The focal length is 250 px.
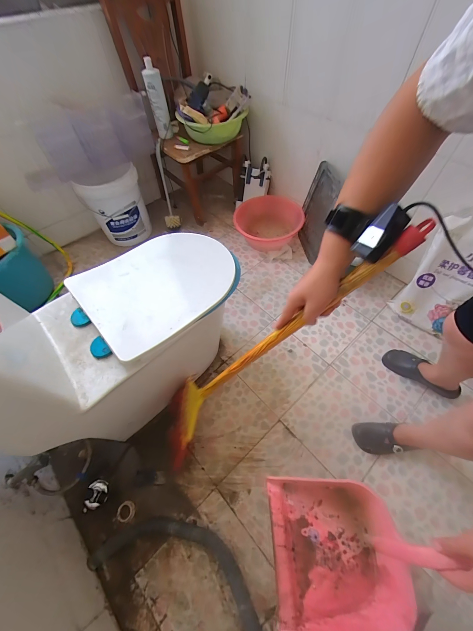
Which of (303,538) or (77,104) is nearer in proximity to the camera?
(303,538)

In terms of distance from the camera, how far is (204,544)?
721mm

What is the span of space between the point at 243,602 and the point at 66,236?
1888mm

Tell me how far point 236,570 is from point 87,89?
71.60 inches

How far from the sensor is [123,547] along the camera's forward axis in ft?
2.394

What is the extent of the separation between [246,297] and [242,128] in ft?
2.847

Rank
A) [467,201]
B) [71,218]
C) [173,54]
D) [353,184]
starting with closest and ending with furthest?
[353,184] < [467,201] < [173,54] < [71,218]

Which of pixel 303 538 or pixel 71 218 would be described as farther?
pixel 71 218

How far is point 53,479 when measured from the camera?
0.806m

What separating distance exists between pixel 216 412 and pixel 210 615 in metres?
0.509

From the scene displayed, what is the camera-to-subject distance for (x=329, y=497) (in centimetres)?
54.9

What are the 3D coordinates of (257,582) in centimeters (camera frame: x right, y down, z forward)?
(5.8, 73.7, 68.0)

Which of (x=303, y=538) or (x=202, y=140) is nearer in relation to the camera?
(x=303, y=538)

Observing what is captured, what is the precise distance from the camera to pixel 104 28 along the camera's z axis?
1.010 metres

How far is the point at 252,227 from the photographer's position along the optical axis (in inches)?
57.61

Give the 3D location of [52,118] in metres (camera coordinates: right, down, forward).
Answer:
(-0.760, -0.814, 1.015)

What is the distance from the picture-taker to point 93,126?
109.5cm

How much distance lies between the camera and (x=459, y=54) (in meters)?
0.206

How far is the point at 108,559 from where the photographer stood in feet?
2.339

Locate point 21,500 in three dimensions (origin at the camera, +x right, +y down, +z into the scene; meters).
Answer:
(-0.573, 0.493, 0.654)

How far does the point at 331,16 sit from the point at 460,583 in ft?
3.462

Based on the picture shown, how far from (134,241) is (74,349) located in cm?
99.7

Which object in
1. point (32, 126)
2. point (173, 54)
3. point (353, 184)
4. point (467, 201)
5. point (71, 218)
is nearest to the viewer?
point (353, 184)
